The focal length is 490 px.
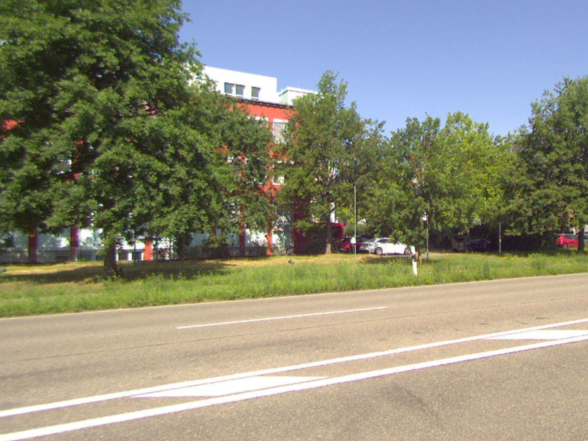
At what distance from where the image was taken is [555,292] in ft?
34.2

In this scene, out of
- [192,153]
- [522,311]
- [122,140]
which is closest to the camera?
[522,311]

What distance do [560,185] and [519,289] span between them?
72.4ft

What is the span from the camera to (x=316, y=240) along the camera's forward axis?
41667 mm

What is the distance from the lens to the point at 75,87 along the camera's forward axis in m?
16.1

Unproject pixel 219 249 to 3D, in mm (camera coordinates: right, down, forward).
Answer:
(-5492, 2103, 38428)

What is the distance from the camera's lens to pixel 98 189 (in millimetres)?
17317

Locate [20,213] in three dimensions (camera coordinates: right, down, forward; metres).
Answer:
(-9.29, -0.24, 18.43)

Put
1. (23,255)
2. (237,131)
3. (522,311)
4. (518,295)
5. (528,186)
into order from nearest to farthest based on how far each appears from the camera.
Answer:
1. (522,311)
2. (518,295)
3. (237,131)
4. (528,186)
5. (23,255)

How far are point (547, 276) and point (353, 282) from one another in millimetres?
6311

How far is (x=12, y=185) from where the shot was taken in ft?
53.4

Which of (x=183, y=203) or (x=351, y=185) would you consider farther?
(x=351, y=185)

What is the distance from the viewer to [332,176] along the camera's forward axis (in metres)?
41.1

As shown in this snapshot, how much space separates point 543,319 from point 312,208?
2785cm

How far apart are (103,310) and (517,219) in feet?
104

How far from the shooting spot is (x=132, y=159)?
16.2m

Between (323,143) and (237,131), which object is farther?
(323,143)

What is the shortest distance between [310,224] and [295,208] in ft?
14.9

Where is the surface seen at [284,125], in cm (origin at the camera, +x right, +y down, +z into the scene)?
(-63, -718, 3934)

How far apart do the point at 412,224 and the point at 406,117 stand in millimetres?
5450

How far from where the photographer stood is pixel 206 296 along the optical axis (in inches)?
462

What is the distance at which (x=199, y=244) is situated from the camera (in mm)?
38705

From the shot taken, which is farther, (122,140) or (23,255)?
(23,255)
